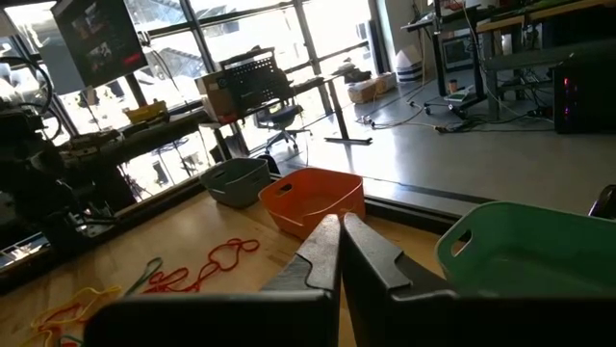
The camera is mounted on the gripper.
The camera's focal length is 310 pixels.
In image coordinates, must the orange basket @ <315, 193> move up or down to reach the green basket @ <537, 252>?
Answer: down
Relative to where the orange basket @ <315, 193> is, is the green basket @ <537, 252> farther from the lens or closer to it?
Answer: closer
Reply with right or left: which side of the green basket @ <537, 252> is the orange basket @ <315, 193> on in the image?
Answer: left
